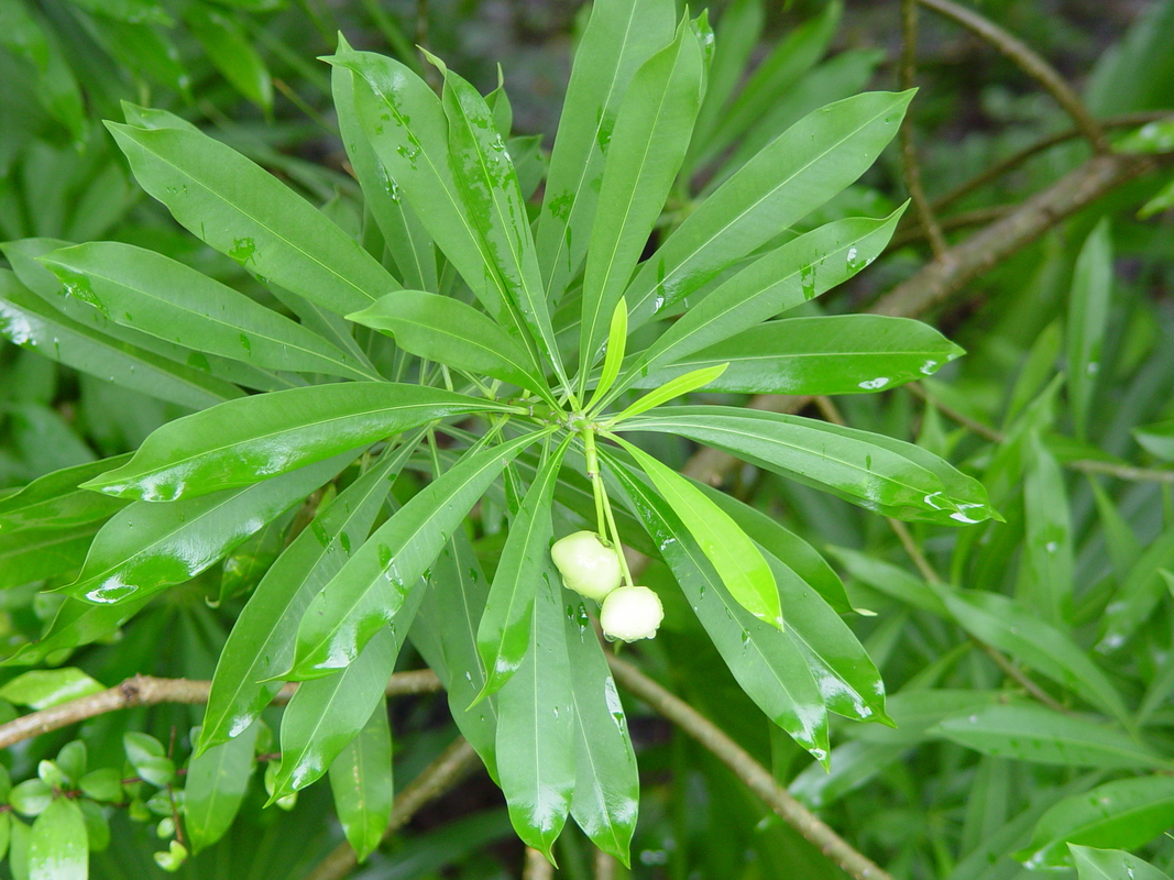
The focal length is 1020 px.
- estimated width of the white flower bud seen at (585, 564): 1.8 cm
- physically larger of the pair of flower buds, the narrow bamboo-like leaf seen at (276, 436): the narrow bamboo-like leaf
